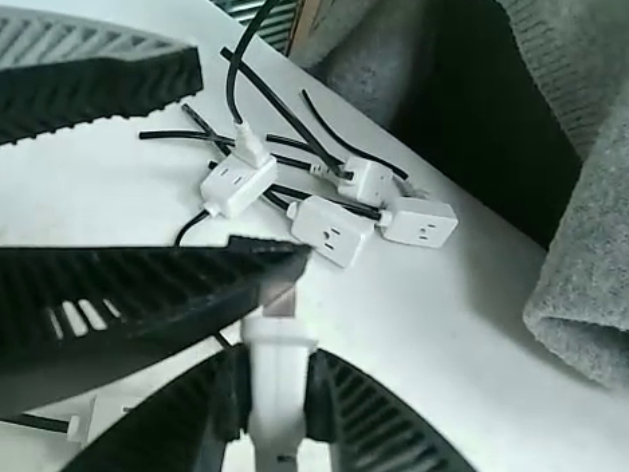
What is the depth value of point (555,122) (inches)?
18.0 inches.
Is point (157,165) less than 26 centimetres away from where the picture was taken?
No.
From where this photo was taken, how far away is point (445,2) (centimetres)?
49.9 centimetres.
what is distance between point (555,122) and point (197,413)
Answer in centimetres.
41.8 centimetres.
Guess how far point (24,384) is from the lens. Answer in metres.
0.093 metres.
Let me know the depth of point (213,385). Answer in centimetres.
11.8 centimetres.
